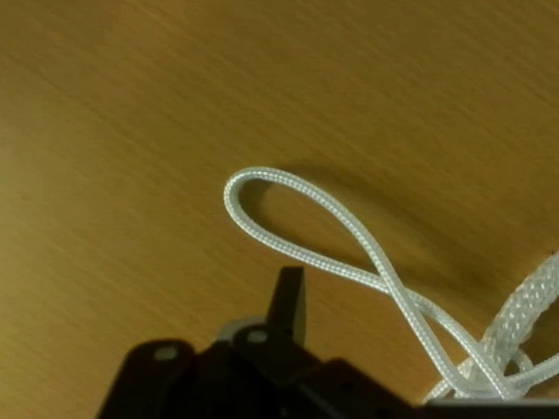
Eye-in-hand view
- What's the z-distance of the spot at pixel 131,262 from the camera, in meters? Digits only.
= 0.246
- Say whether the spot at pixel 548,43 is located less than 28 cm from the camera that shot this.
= yes
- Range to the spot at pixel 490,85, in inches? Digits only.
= 8.3
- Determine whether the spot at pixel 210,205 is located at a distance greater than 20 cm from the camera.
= yes
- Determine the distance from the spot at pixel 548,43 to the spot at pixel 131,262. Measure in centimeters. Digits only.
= 20.8
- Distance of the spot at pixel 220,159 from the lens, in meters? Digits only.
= 0.235
